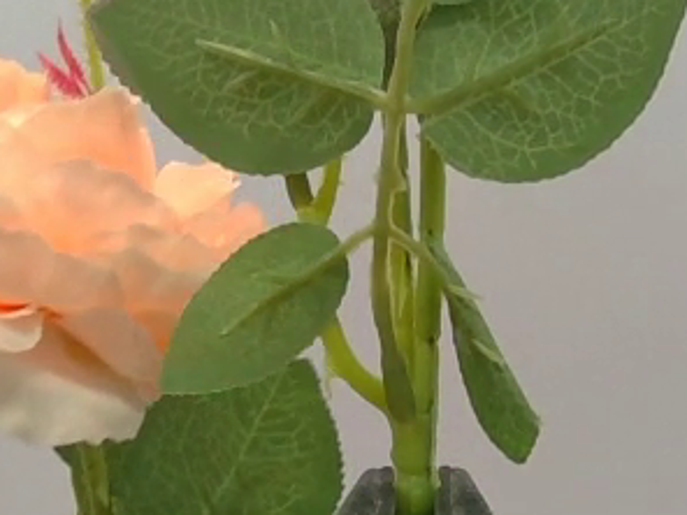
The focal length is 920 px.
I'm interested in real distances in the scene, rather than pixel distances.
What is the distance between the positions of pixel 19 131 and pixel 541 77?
84mm

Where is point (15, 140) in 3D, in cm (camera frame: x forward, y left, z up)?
(15.3, 5.2, 1.8)

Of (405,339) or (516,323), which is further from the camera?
(516,323)

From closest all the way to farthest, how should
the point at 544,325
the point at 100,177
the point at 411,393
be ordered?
the point at 411,393 < the point at 100,177 < the point at 544,325

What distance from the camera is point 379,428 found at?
0.493 m

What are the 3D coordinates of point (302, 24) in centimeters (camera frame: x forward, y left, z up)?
(13.0, 0.5, 3.1)

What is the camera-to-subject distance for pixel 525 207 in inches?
18.29

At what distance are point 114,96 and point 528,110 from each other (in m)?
0.071

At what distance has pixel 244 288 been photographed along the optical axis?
129 mm

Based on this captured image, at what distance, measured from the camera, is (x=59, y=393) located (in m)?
0.146

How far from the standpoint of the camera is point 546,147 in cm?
13.0

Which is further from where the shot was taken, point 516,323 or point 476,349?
point 516,323

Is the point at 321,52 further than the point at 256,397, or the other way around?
the point at 256,397

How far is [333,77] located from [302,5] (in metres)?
0.010

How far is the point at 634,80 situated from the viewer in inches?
5.03

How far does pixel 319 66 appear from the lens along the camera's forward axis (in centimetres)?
13.0

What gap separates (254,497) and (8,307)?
0.050m

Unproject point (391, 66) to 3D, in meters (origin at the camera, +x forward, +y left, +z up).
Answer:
(0.133, -0.007, 0.027)

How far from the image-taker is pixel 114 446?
15.5 centimetres

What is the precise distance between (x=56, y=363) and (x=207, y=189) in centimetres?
5.7

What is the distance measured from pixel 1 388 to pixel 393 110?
0.246ft

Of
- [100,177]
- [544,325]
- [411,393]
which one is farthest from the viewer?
[544,325]

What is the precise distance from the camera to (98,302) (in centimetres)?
14.6
